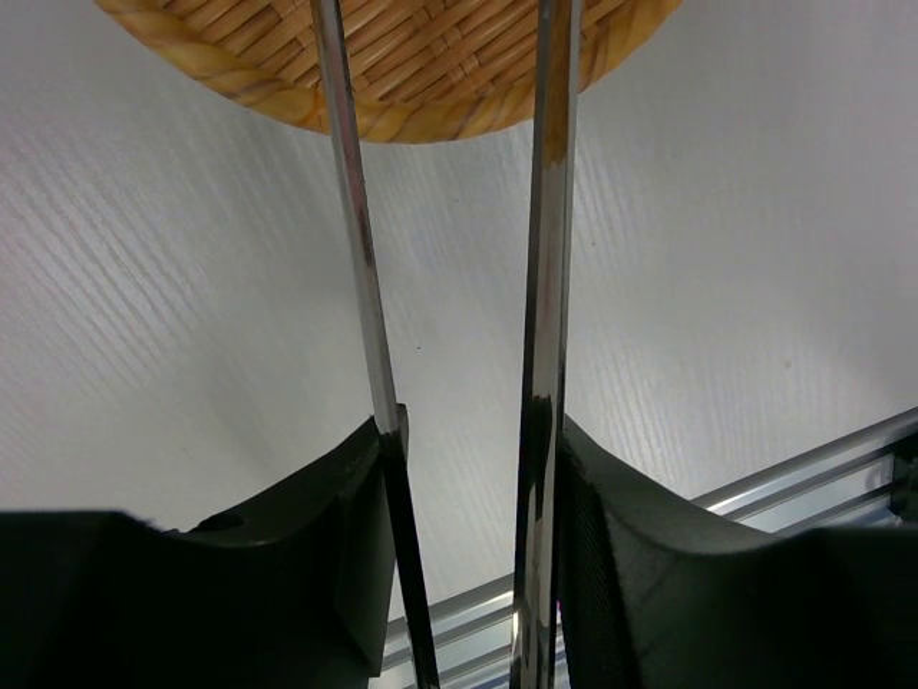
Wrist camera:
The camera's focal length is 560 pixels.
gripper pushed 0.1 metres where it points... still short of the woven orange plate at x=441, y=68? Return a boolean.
False
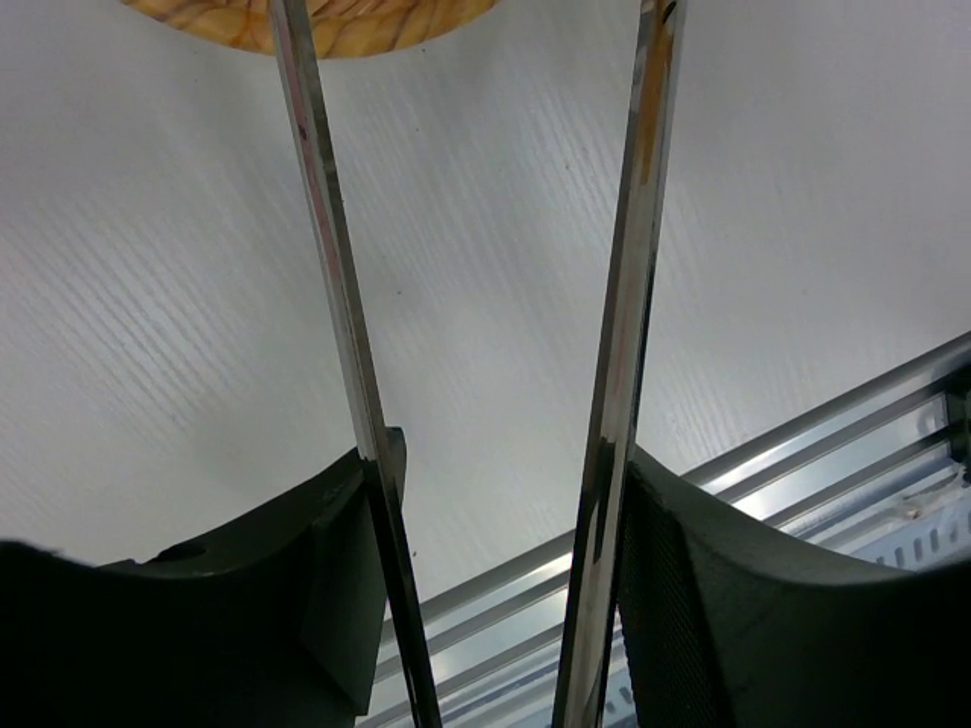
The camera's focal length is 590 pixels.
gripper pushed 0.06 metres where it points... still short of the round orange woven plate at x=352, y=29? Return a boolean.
True
